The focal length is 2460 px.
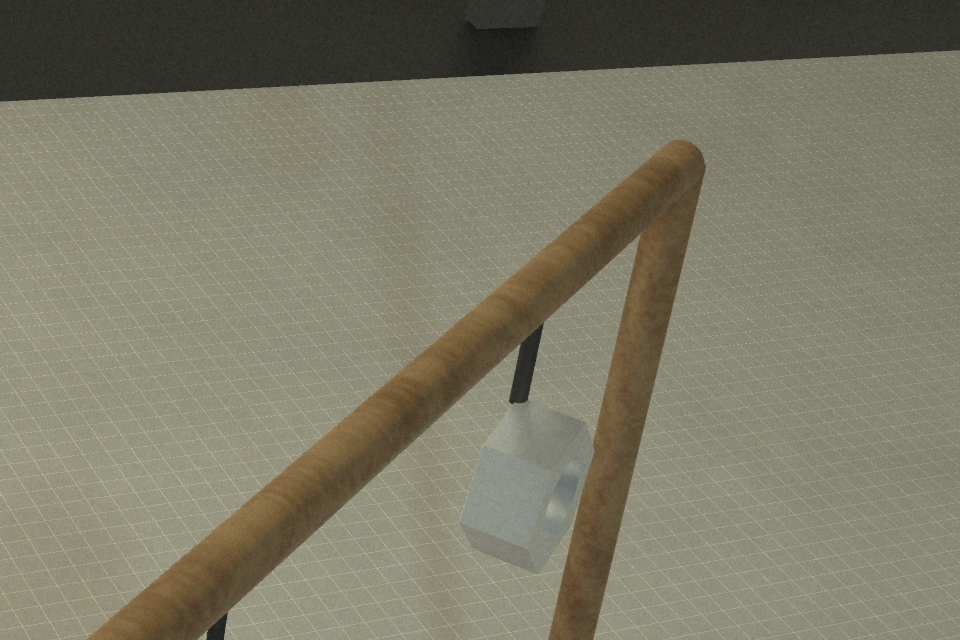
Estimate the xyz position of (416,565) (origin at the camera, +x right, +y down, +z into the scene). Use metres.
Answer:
(-0.019, 0.075, 0.752)

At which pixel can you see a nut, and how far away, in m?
(527,485), 0.430 m

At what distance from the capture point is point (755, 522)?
0.808m

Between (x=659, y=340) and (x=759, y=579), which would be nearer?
(x=659, y=340)

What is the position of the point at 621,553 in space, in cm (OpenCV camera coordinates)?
(4.5, 7.4, 77.8)

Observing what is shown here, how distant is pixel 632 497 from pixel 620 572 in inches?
1.81

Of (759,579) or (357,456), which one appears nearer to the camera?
(357,456)

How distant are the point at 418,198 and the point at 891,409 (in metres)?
0.211

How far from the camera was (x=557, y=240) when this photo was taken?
440 millimetres

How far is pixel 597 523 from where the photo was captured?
1.723ft

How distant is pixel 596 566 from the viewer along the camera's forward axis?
1.740ft

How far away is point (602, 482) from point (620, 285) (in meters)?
0.427

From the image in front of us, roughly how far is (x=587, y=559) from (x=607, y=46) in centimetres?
273.9

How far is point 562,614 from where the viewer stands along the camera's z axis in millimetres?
538

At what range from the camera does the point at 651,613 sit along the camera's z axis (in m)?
0.751

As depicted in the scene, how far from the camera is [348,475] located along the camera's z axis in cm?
36.2

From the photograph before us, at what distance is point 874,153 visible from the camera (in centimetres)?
110.3

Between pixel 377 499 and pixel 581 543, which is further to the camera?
pixel 377 499
